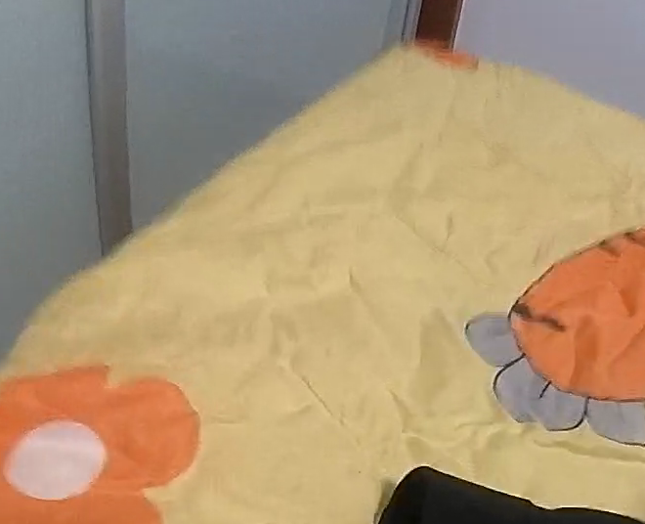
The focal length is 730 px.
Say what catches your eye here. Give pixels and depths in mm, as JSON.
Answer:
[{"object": "yellow bedsheet", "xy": [339, 310], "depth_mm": 339}, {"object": "orange carrot", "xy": [609, 329], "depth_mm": 367}, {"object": "orange flower", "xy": [61, 460], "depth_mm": 246}]

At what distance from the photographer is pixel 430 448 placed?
285mm

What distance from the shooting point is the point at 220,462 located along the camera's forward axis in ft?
0.843

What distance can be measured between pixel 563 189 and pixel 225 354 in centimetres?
29.0

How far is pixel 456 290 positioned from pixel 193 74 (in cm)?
50.6

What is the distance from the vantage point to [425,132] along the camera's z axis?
512mm

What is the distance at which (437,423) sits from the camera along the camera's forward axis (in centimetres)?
29.6

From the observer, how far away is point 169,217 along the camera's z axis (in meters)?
0.385

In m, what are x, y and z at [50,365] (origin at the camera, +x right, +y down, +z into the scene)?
(-0.111, 0.039, 0.281)

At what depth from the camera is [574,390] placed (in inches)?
12.79

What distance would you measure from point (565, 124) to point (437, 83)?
0.361 ft

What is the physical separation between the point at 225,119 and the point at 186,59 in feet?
0.440

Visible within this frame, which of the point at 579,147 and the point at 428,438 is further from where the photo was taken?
the point at 579,147

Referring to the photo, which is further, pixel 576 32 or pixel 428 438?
pixel 576 32

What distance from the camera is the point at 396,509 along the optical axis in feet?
0.818

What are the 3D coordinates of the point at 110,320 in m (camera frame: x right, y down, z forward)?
(-0.091, 0.023, 0.306)

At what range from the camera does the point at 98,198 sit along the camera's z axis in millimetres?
695

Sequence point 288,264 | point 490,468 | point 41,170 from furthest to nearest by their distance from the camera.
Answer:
point 41,170 > point 288,264 > point 490,468
